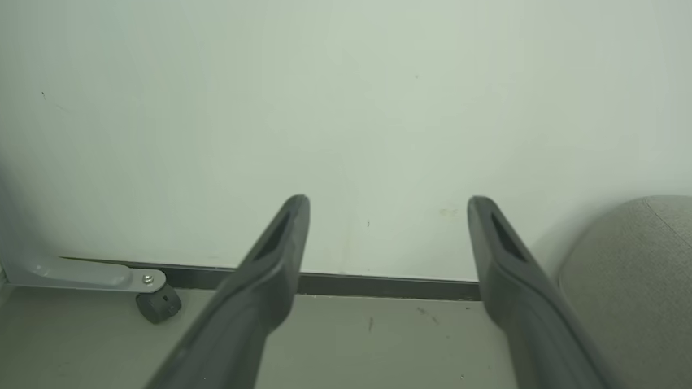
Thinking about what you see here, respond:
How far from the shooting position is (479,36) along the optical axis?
49.7 cm

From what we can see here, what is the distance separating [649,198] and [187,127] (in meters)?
0.717

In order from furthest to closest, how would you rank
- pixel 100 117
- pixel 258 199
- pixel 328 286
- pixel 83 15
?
1. pixel 328 286
2. pixel 258 199
3. pixel 100 117
4. pixel 83 15

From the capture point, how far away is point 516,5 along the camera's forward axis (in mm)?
476

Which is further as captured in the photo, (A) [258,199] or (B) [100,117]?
(A) [258,199]

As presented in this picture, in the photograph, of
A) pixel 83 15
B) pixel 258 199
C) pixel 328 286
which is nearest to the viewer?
pixel 83 15

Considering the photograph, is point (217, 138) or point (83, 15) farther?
point (217, 138)

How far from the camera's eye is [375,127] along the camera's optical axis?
22.33 inches

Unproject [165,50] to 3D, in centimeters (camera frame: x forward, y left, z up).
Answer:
(49.9, 21.7, 17.4)

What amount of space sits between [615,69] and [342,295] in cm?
58.8

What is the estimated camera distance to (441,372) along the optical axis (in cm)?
65.1

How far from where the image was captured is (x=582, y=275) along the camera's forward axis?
63.1 cm

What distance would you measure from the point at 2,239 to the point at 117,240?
14.0 cm

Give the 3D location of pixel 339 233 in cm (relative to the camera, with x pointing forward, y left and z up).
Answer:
(67.8, 0.9, -6.6)

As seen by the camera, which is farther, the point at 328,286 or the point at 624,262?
the point at 328,286

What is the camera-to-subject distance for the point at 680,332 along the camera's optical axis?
452 mm

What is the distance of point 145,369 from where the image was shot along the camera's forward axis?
1.944 feet

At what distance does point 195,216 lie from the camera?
2.107 ft

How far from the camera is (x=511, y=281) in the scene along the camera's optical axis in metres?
0.087

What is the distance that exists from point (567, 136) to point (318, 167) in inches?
15.36

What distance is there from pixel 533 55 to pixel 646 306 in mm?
386

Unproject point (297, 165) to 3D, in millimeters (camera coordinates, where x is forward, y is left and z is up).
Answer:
(599, 70, 43)

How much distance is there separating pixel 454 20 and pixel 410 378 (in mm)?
544
